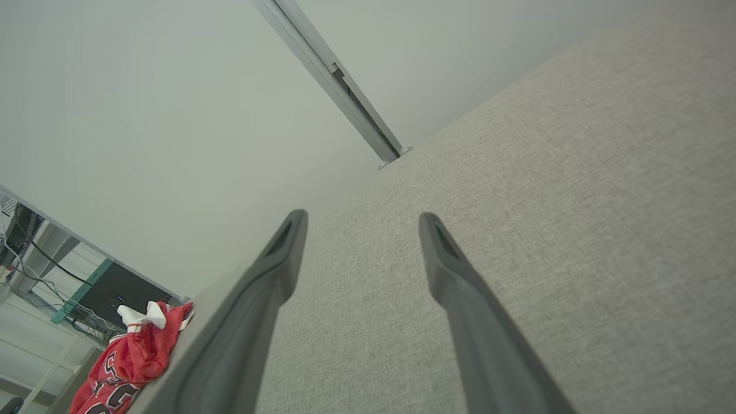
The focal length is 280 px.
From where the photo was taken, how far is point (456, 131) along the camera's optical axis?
0.369m

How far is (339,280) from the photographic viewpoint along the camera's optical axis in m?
0.283

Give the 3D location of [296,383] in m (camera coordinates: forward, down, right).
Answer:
(0.229, 0.149, -0.058)

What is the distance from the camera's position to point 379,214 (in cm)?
32.7

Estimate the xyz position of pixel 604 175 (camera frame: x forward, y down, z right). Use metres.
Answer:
(0.187, -0.019, 0.161)

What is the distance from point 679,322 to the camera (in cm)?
11.8

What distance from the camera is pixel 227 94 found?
653 millimetres

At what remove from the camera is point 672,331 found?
0.118 metres

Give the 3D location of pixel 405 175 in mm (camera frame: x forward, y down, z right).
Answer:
(359, -35, 49)

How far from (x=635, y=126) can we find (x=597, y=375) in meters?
0.178

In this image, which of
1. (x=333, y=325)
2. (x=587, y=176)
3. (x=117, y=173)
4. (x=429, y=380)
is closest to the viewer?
(x=429, y=380)

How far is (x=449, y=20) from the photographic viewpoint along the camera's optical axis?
21.93 inches

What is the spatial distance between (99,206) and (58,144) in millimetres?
214

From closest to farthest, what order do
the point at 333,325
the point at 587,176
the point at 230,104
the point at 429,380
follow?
the point at 429,380, the point at 587,176, the point at 333,325, the point at 230,104

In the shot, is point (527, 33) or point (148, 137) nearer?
point (527, 33)

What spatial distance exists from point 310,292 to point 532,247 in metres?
0.217

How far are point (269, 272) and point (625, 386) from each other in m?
0.158

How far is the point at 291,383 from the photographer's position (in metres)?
0.232

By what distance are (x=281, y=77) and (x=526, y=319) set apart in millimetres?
650

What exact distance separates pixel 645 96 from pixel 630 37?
11.9cm

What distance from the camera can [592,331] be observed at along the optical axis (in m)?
0.136

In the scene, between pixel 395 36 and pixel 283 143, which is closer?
pixel 395 36
